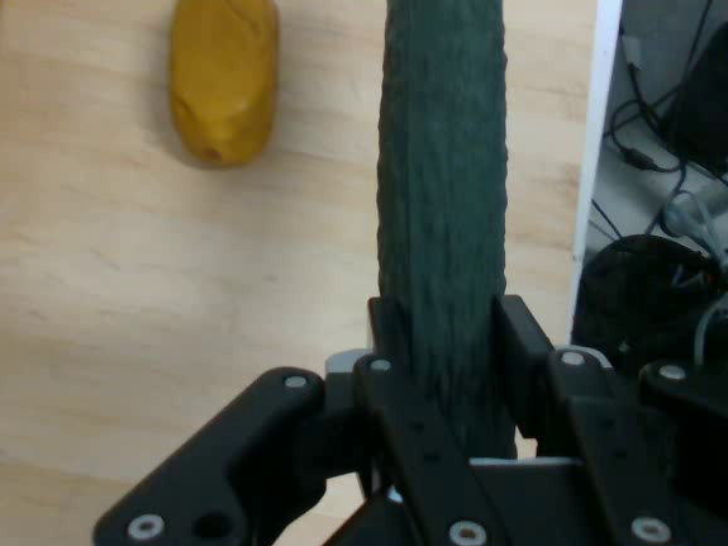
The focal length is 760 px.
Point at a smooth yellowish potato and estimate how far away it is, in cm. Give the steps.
Position in the image: (223, 69)
Endpoints: (169, 69), (277, 69)
Size in the image = 277 − 169 = 108 px
Physical size ≈ 4.9 cm
Depth = focal length × physical size / size in the image = 760 × 4.9 / 108 = 34.5 cm
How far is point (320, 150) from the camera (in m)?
0.389
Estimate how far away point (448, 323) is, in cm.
18.4
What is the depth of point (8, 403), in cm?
33.7
